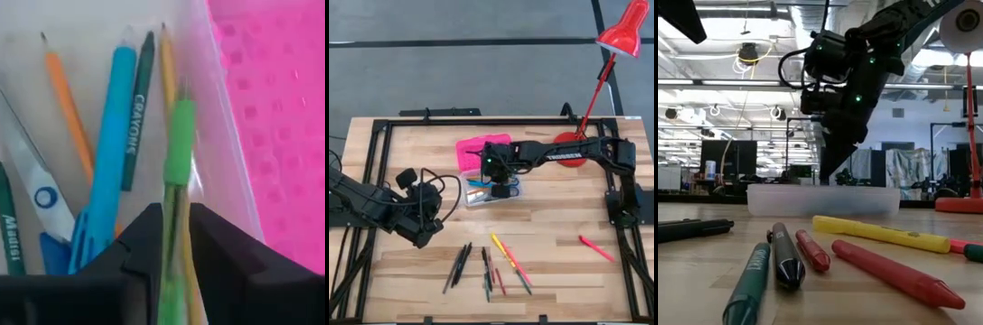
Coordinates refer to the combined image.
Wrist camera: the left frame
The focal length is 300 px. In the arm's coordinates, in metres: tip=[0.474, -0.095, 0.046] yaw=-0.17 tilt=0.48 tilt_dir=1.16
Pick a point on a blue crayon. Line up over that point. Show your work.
Blue crayon: pixel (115, 135)
Going straight down, the gripper lands at: (155, 208)
Offset right in the image ≈ -0.022 m
Offset up in the image ≈ 0.035 m
Image right, in the arm's axes = (cos(yaw), sin(yaw)) = (cos(-0.17), sin(-0.17)) = (0.986, -0.169)
Image up, in the arm's axes = (-sin(yaw), cos(yaw)) = (0.169, 0.986)
Move = offset right · image right + offset up · image up = -0.022 · (0.986, -0.169) + 0.035 · (0.169, 0.986) = (-0.016, 0.038) m
Target = tip + move = (0.474, -0.095) + (-0.016, 0.038) = (0.458, -0.057) m
Distance to move = √((-0.016)² + 0.038²) = 0.041 m
Lined up before moving (within 0.02 m)? 0.041 ≥ 0.02, so no
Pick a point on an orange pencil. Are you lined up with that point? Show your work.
Orange pencil: pixel (68, 99)
Going straight down, the gripper lands at: (155, 208)
Offset right in the image ≈ -0.047 m
Offset up in the image ≈ 0.056 m
Image right, in the arm's axes = (cos(yaw), sin(yaw)) = (cos(-0.17), sin(-0.17)) = (0.986, -0.169)
Image up, in the arm's axes = (-sin(yaw), cos(yaw)) = (0.169, 0.986)
Move = offset right · image right + offset up · image up = -0.047 · (0.986, -0.169) + 0.056 · (0.169, 0.986) = (-0.037, 0.063) m
Target = tip + move = (0.474, -0.095) + (-0.037, 0.063) = (0.437, -0.032) m
Distance to move = √((-0.037)² + 0.063²) = 0.073 m
Lined up (within 0.02 m)? 0.073 ≥ 0.02, so no
